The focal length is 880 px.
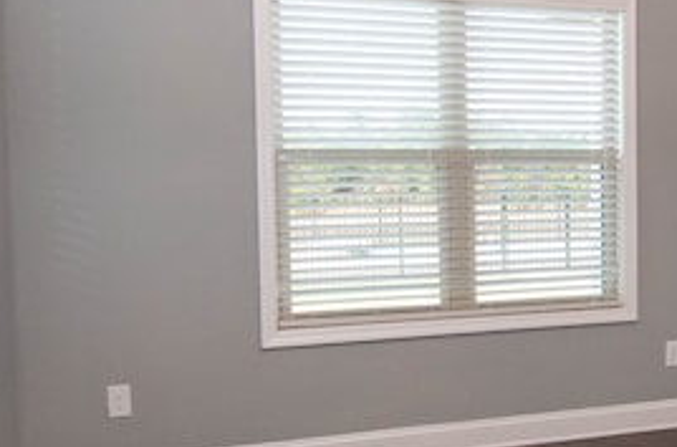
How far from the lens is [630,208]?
4.20 metres

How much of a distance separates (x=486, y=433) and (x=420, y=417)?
1.08ft

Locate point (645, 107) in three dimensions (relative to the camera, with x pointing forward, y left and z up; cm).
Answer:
(424, -152, 58)

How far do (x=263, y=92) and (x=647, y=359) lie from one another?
7.34 feet

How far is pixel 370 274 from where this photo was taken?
4036 mm

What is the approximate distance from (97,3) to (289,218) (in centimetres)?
111

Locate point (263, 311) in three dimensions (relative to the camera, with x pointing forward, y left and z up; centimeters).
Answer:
(394, 30, -39)

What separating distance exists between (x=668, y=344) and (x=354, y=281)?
1633mm

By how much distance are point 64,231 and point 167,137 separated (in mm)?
550

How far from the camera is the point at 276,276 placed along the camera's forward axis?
13.0 feet

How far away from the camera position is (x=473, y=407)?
4101 mm

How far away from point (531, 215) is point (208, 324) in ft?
5.11

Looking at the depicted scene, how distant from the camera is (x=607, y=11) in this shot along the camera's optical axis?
4212 mm

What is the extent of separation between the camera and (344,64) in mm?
4022

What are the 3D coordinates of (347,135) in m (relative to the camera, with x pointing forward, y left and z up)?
(4.03, -0.06, 0.38)

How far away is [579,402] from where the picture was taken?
4.18m

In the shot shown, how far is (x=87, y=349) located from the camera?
385 centimetres

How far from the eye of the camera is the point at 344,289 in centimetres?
402
